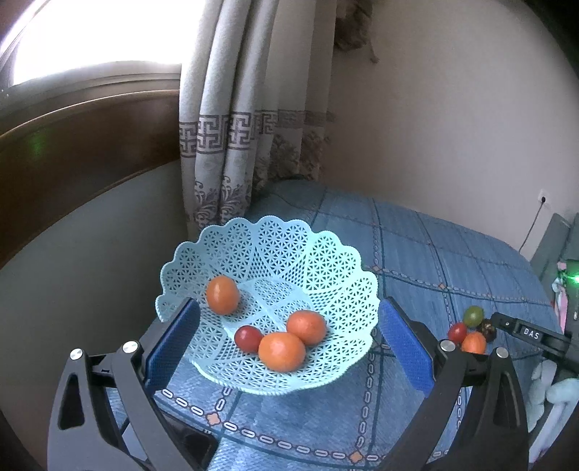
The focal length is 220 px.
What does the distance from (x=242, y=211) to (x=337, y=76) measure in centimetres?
97.9

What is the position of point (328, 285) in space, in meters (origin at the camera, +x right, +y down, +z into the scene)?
(0.048, 0.056, 0.257)

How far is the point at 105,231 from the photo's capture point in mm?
213

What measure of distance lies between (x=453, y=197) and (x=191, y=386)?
134.0cm

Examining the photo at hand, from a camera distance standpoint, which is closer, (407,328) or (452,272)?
(407,328)

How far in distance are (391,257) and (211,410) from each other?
0.331 meters

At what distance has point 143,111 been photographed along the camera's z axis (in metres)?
0.210

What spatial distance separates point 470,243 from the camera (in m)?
0.422

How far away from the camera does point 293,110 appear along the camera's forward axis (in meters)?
0.508

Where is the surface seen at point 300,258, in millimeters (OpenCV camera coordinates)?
(17, 26, 285)

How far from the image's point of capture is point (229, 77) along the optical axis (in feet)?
0.684

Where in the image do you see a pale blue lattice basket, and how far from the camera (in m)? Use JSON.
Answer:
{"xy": [326, 261], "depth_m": 0.271}

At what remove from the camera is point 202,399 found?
14.6 centimetres

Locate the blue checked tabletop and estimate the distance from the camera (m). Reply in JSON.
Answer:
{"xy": [452, 261], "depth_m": 0.353}

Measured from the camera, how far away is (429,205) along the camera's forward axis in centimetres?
104.6

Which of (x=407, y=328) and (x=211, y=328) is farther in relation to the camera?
(x=211, y=328)

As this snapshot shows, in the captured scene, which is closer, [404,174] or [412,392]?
[412,392]

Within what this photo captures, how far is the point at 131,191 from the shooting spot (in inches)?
9.53

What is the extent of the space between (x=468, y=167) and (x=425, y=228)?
2.773ft
